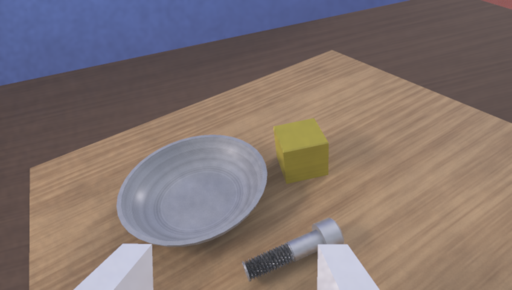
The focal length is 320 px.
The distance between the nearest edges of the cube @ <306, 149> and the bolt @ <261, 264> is 5 cm.
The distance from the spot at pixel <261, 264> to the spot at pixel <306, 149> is 8 cm.
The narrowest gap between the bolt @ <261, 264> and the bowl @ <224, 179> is 2 cm.
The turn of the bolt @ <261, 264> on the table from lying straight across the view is 22°.
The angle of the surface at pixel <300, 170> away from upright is 0°.
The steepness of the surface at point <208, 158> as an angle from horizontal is 37°.
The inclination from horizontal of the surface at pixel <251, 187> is 40°.
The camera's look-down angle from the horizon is 38°.
